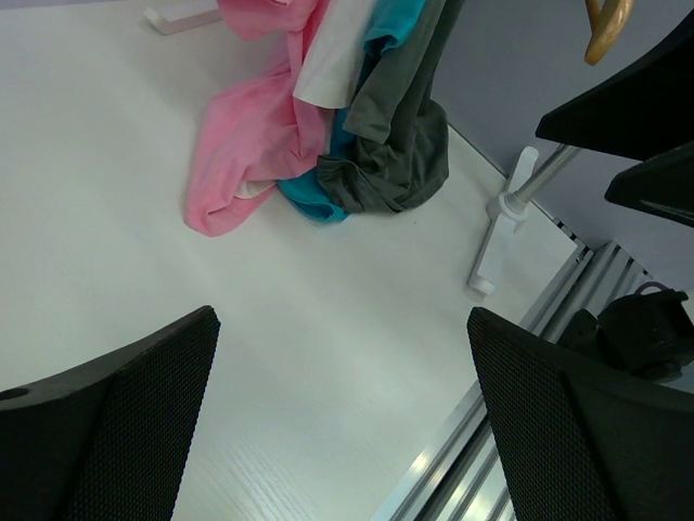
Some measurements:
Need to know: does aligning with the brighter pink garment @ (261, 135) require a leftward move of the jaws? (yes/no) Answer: Yes.
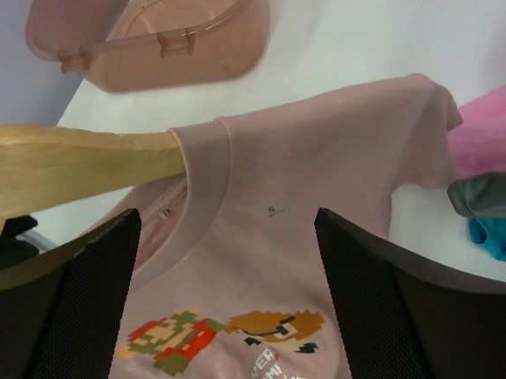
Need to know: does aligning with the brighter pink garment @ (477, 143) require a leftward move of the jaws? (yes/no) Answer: No.
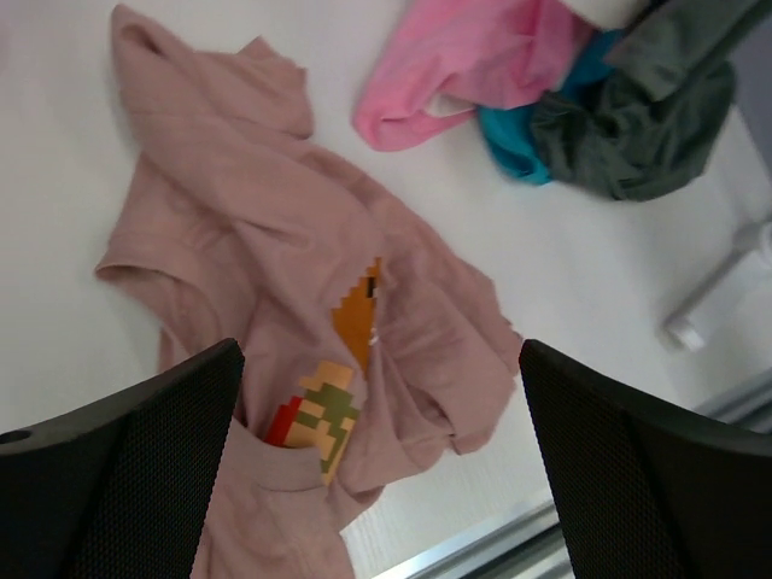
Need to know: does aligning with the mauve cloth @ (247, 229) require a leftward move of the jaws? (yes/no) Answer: Yes.
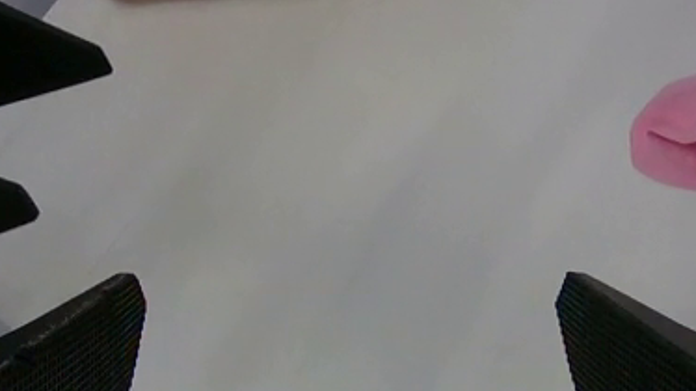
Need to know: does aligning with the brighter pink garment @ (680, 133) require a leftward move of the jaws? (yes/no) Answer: No.
